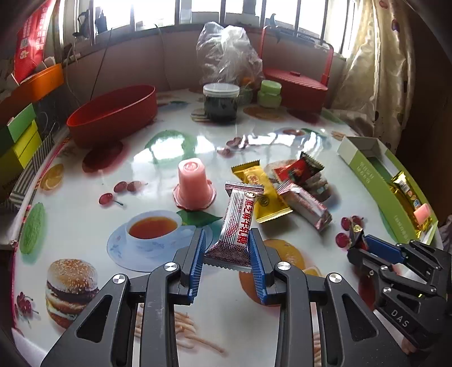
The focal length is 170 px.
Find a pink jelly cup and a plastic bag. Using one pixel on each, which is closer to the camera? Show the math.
Pink jelly cup: pixel (193, 180), depth ≈ 16.2 cm
Plastic bag: pixel (226, 53), depth ≈ 29.9 cm
Depths: 16.2 < 29.9
Answer: pink jelly cup
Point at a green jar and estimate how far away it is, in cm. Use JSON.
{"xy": [269, 93], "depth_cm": 34.1}
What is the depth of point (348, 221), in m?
0.175
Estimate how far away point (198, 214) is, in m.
0.176
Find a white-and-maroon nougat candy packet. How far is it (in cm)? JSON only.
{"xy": [236, 222], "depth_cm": 11.9}
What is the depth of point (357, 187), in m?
0.215
